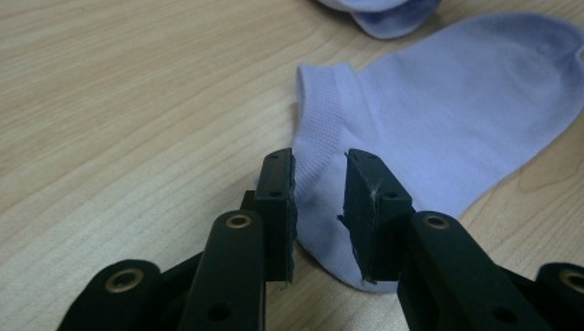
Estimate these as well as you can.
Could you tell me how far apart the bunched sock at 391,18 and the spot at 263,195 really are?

14.9 cm

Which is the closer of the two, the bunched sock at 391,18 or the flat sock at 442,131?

the flat sock

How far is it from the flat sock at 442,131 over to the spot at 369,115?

3.7 cm

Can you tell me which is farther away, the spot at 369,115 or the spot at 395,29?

the spot at 395,29

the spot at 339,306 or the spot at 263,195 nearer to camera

the spot at 263,195

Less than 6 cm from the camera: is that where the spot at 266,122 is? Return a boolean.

false

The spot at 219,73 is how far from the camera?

14.5 cm

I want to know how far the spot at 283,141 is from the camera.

13.1 cm

